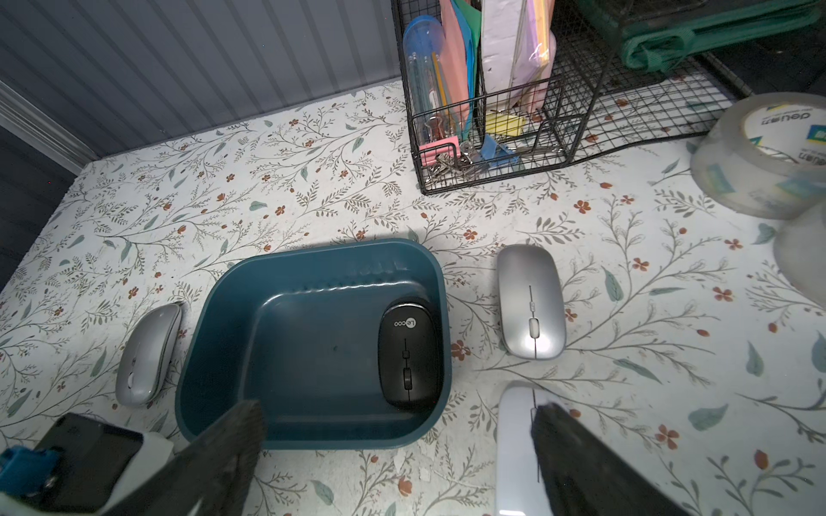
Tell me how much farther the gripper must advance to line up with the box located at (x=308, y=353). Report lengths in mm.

approximately 172 mm

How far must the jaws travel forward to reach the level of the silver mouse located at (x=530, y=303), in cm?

approximately 15.8 cm

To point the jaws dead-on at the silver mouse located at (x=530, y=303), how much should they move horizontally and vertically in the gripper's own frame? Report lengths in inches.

right by 4.7 in, down by 2.8 in

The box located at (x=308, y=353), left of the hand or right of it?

left

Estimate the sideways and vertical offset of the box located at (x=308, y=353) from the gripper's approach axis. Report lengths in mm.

left by 102 mm, down by 143 mm

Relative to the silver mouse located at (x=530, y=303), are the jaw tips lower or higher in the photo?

lower

